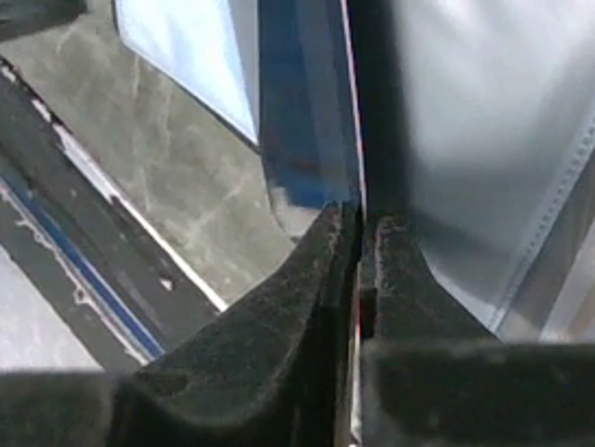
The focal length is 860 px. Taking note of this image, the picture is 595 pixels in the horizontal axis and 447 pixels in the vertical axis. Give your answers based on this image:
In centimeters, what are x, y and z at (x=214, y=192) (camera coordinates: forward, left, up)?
(23.5, 2.2, 0.9)

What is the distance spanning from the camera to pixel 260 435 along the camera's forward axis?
48 millimetres

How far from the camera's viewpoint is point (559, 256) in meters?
0.13

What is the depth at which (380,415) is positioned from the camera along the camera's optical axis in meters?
0.03

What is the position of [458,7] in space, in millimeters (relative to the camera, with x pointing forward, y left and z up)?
(120, -23, 31)

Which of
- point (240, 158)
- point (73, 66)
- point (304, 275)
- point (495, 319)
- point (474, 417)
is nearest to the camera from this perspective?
point (474, 417)

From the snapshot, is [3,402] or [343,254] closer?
[3,402]

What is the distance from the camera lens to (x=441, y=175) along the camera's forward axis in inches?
5.51

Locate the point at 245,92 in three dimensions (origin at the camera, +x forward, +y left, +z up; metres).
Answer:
(0.181, 0.011, 0.028)

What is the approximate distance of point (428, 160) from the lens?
0.465ft

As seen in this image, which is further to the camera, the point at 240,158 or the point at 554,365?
the point at 240,158

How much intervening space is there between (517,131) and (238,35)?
0.236ft

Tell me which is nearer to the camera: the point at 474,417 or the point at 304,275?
the point at 474,417

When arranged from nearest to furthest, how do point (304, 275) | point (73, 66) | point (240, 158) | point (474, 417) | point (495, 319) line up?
point (474, 417)
point (304, 275)
point (495, 319)
point (240, 158)
point (73, 66)

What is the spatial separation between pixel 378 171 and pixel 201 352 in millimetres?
74

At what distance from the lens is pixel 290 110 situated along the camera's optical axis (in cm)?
16.5

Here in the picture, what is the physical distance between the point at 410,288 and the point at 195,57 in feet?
0.35

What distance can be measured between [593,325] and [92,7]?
0.17 m

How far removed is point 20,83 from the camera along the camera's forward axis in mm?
307

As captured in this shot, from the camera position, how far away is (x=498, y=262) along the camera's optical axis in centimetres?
13.9

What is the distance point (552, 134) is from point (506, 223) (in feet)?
0.07

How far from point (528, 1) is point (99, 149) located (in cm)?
19.5

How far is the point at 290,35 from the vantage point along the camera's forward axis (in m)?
0.15
